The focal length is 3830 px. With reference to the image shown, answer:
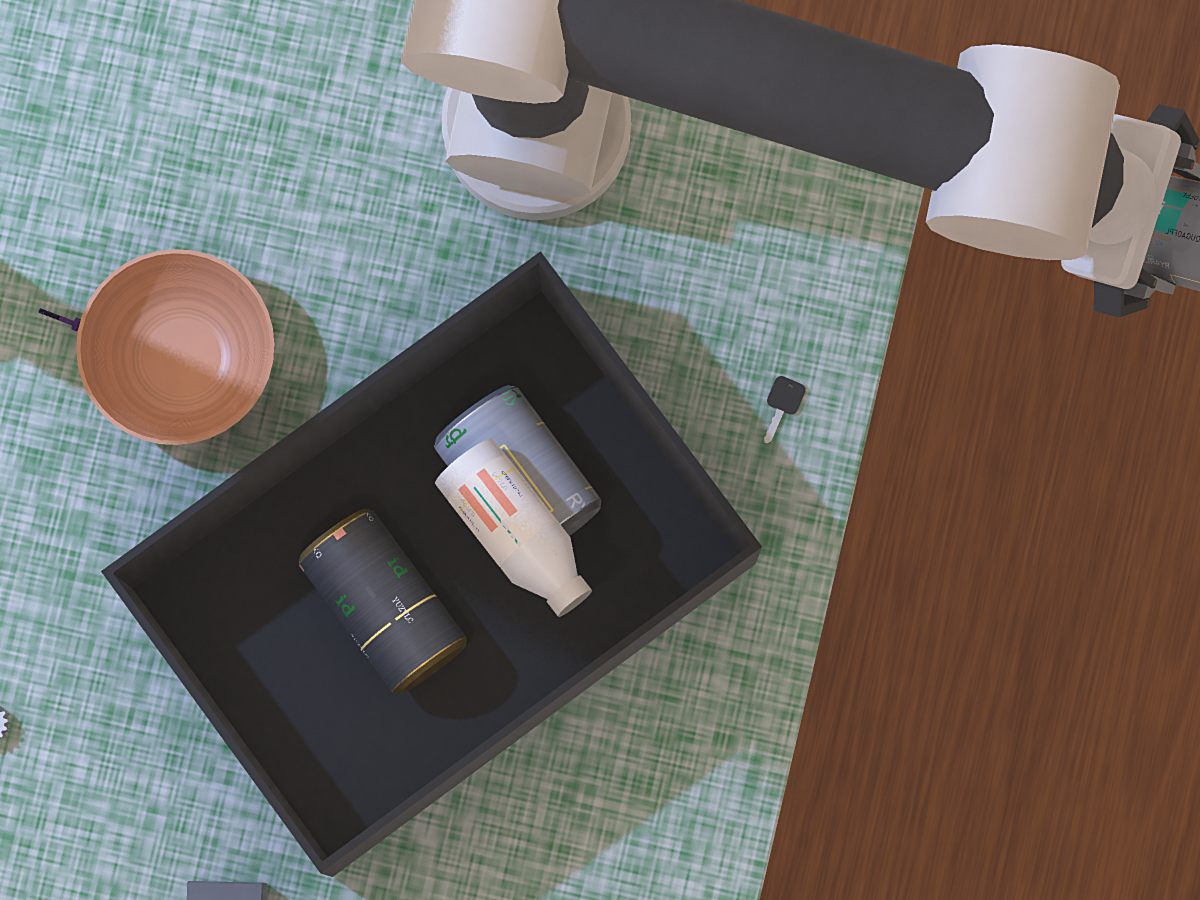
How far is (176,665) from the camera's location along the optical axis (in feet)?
8.71

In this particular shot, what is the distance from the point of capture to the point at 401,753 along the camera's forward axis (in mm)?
2764

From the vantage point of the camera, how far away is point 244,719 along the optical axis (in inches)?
108.94

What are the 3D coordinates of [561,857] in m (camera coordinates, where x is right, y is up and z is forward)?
(-0.028, -0.293, 2.757)

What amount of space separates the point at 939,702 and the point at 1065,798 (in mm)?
152

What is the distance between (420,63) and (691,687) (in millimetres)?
569

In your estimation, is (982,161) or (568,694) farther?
(568,694)

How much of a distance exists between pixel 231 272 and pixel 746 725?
495 millimetres

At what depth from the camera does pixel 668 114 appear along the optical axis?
2829 millimetres

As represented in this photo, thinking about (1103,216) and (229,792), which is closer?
(1103,216)

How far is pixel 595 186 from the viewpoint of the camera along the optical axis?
2.79 meters

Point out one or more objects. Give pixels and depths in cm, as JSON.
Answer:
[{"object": "bottle", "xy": [514, 525], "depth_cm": 266.1}, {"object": "can", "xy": [382, 601], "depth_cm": 271.2}]

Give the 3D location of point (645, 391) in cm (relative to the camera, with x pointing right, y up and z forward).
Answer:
(3.2, 4.1, 268.0)

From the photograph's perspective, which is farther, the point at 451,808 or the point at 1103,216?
the point at 451,808

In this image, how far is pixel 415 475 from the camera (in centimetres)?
279.0

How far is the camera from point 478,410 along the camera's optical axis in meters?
2.72

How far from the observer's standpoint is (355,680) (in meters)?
2.77

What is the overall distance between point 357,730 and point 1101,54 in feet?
4.48
